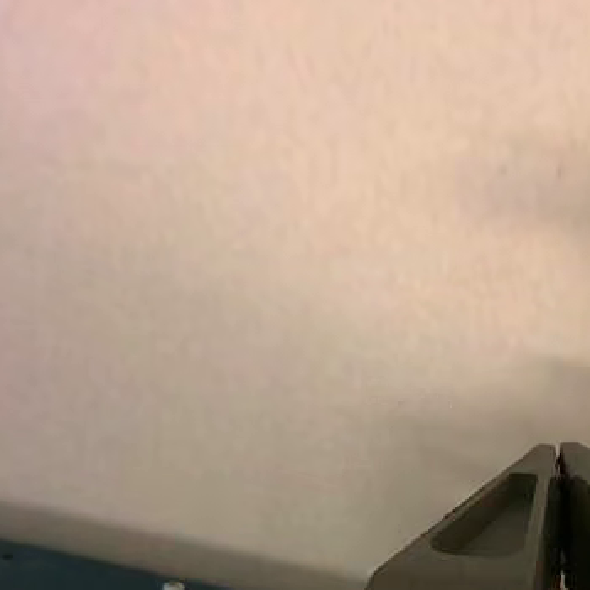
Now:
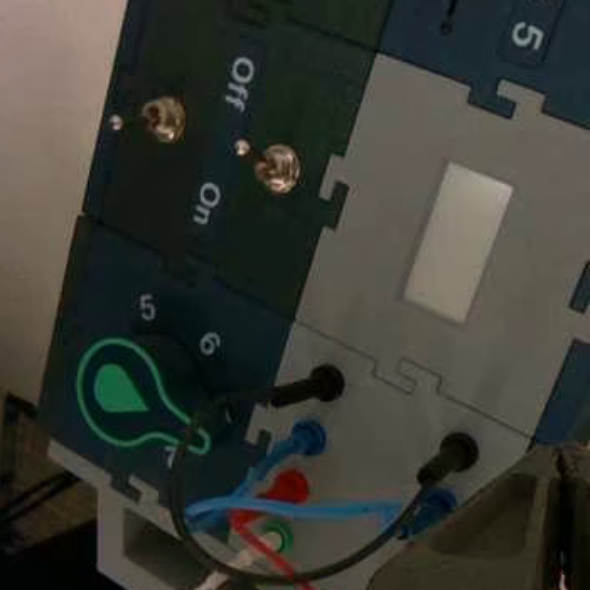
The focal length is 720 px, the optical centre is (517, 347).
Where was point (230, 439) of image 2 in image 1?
out of view
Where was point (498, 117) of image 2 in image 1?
out of view
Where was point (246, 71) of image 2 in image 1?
out of view
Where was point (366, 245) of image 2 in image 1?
out of view
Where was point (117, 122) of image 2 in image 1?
out of view
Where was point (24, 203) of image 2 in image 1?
out of view
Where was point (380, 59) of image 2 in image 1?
out of view
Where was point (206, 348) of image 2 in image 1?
out of view
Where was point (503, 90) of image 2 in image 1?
out of view
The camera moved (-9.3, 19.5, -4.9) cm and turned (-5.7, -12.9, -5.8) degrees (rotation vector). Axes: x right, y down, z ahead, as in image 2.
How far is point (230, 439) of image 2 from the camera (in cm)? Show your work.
In image 1: out of view, so can't triangulate
Depth by eye ≈ 27.5 cm
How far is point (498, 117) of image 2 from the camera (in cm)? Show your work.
In image 1: out of view, so can't triangulate
Depth by eye ≈ 22.5 cm
